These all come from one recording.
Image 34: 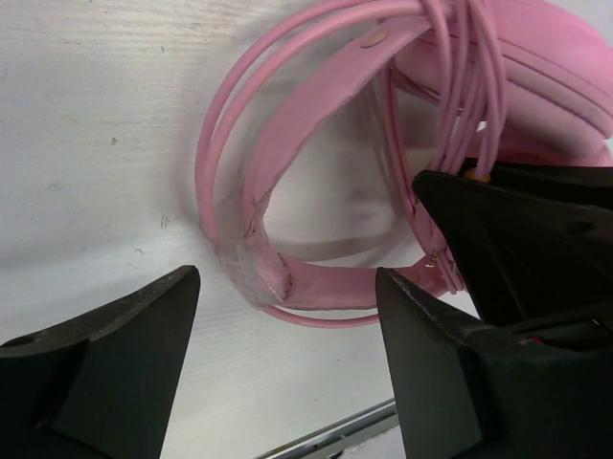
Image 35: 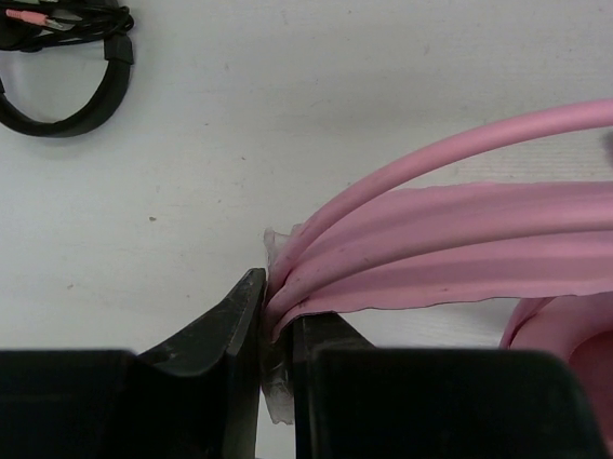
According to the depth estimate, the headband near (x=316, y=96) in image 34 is 14.2 centimetres from the camera.
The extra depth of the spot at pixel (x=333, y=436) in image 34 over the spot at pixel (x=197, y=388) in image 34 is 8.7 centimetres.
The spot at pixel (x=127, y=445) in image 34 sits 9.3 centimetres from the camera.
